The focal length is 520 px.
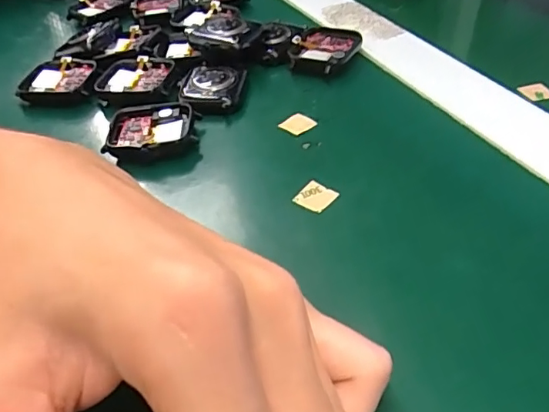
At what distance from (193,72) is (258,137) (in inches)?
2.76

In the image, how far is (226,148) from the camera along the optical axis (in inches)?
10.69

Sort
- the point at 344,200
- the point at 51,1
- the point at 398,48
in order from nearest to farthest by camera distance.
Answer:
the point at 344,200, the point at 398,48, the point at 51,1

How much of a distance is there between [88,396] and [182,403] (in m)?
0.036

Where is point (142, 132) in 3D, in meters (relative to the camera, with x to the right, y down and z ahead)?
(-0.069, -0.039, 0.274)

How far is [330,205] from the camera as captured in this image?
230 mm

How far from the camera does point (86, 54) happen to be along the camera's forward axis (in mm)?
340

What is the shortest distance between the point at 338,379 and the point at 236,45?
0.222m

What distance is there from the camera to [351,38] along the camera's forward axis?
32.4cm

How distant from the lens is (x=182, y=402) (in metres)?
0.100

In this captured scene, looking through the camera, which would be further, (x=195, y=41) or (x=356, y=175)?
(x=195, y=41)

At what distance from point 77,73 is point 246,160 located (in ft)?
0.453

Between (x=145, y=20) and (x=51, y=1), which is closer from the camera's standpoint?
(x=145, y=20)

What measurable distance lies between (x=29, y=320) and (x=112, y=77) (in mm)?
220

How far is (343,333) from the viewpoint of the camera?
0.512 feet

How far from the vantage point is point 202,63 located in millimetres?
315

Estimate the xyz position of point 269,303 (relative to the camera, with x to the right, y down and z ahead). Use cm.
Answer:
(-0.1, 2.2, 12.1)

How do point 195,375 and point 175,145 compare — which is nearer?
point 195,375

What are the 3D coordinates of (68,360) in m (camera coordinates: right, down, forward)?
(-0.048, 0.036, 0.122)

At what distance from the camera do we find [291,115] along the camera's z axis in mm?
280

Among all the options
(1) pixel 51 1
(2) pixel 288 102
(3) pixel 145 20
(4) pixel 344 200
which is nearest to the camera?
(4) pixel 344 200

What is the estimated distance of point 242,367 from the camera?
10.3cm

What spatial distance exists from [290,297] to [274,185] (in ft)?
0.404
